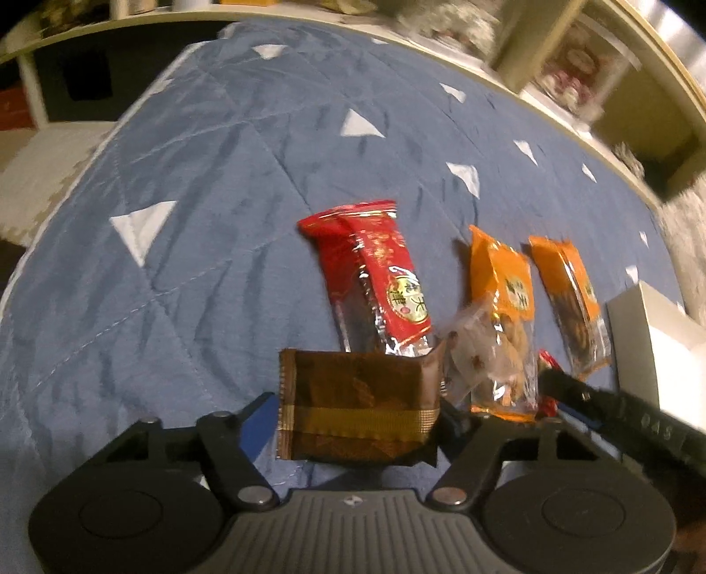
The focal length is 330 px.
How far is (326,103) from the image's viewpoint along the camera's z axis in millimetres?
238

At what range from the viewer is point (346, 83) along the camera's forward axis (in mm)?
259

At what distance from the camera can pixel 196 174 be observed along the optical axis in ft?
0.569

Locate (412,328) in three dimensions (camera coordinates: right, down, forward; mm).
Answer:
(30, 3, 162)

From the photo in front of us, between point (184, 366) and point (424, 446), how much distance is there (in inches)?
4.45

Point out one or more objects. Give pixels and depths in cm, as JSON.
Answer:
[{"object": "brown snack packet", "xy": [358, 406], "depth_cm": 13.4}, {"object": "red packet", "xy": [380, 283], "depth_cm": 16.5}]

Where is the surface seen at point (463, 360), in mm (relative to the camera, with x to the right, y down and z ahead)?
(58, 20, 165)

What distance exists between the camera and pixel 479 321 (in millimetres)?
172

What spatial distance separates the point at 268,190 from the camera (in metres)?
0.187

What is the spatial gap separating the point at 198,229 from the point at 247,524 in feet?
0.509

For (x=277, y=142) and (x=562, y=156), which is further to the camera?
(x=562, y=156)

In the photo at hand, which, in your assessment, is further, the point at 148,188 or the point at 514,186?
the point at 514,186

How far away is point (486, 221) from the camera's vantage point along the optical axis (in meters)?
0.247

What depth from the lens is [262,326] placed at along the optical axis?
0.158 metres

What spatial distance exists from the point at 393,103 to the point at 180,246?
0.798ft

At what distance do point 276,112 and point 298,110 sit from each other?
19 millimetres

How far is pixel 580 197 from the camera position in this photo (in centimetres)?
33.1

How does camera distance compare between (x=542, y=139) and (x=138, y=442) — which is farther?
(x=542, y=139)
